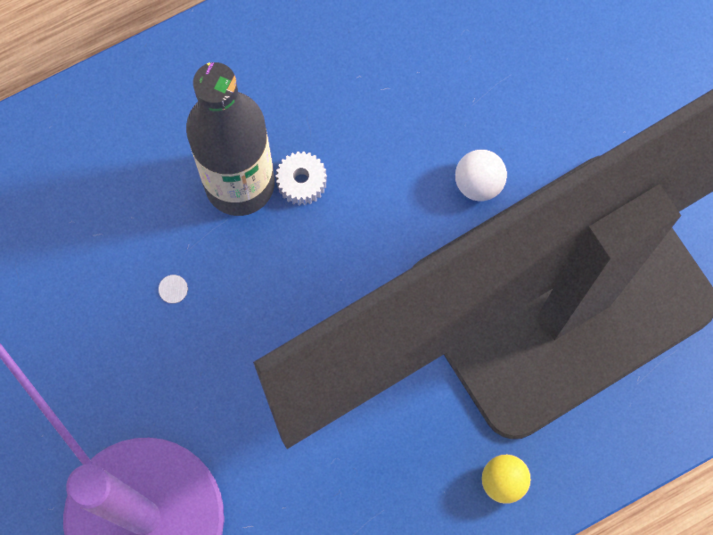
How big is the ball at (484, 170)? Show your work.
Actual size: about 4.1 cm
Endpoints: (463, 193), (498, 157)
Size in pixels = sqrt((498 - 463)^2 + (193 - 157)^2) = 50 px
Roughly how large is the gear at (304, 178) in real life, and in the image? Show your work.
Actual size: about 4.1 cm
Endpoints: (276, 178), (325, 178)
Size in pixels = 325 - 276 = 49 px
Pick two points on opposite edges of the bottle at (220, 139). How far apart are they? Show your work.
Actual size: about 5.7 cm
Endpoints: (190, 145), (266, 132)
Size in pixels = sqrt((266 - 190)^2 + (145 - 132)^2) = 77 px
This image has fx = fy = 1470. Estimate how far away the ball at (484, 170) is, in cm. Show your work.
Distance = focal length * actual size / size in pixels = 1470 * 4.1 / 50 = 120.5 cm
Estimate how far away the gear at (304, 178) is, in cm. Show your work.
Distance = focal length * actual size / size in pixels = 1470 * 4.1 / 49 = 123.0 cm
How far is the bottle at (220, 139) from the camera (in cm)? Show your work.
Distance = focal length * actual size / size in pixels = 1470 * 5.7 / 77 = 108.8 cm
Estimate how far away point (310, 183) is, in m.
1.225
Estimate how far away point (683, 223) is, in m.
1.236
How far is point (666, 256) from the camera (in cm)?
121.9
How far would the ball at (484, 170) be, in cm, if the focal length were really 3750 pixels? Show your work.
Distance = focal length * actual size / size in pixels = 3750 * 4.1 / 50 = 307.5 cm
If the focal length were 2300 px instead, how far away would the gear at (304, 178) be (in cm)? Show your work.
Distance = focal length * actual size / size in pixels = 2300 * 4.1 / 49 = 192.4 cm
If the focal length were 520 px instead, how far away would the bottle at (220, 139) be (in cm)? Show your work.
Distance = focal length * actual size / size in pixels = 520 * 5.7 / 77 = 38.5 cm
